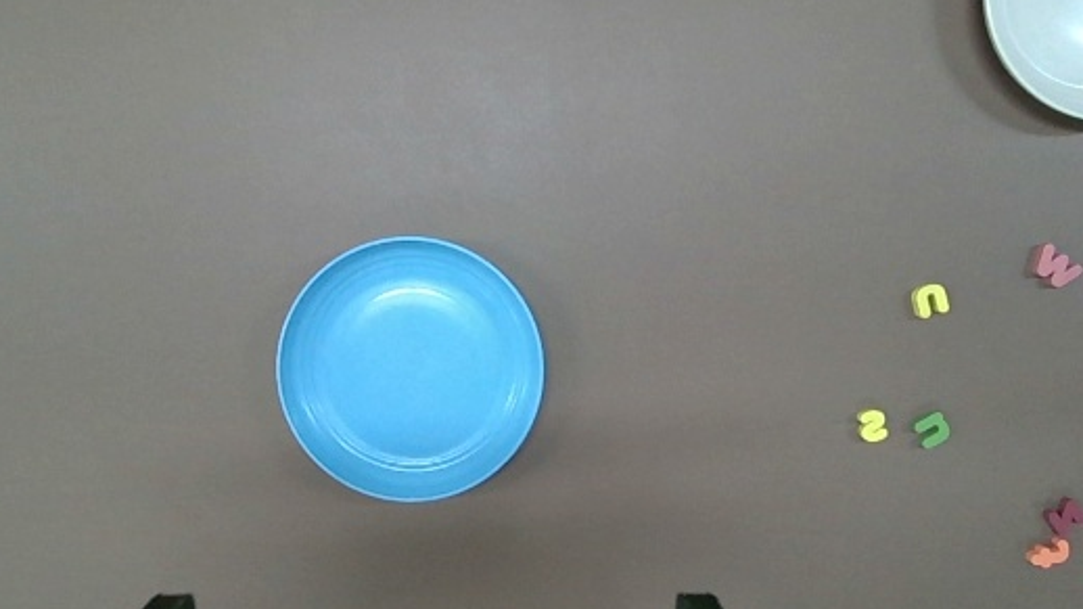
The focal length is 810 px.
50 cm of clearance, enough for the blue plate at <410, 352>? Yes
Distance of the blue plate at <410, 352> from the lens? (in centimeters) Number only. 61.7
